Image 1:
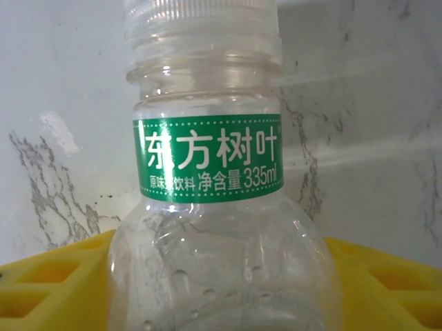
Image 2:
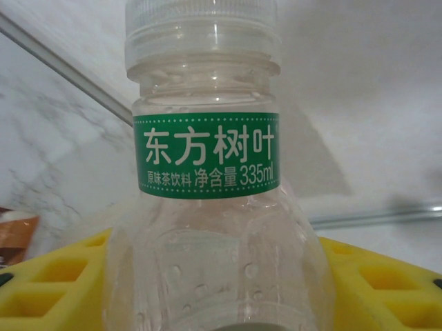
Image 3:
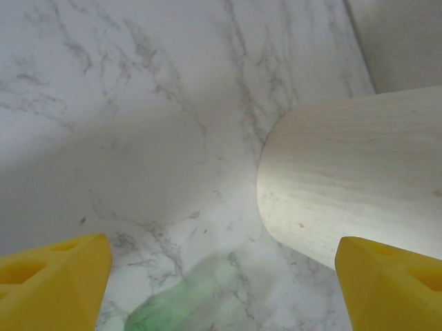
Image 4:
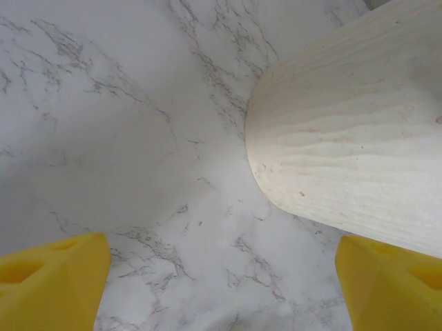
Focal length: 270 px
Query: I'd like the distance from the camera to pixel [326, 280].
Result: 0.411 m
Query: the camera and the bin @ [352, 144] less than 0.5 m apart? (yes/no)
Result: yes
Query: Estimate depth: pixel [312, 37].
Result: 0.385 m
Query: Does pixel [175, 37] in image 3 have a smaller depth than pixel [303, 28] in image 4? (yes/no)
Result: yes
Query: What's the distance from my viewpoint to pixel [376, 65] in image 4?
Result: 0.185 m
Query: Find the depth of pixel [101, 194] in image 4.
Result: 0.237 m
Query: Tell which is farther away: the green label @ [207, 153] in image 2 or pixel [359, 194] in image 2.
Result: pixel [359, 194] in image 2
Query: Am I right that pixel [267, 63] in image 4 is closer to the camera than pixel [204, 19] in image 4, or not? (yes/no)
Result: no
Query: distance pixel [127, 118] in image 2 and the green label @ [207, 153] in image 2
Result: 0.526 m
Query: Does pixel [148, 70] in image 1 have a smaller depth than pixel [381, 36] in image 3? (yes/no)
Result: yes
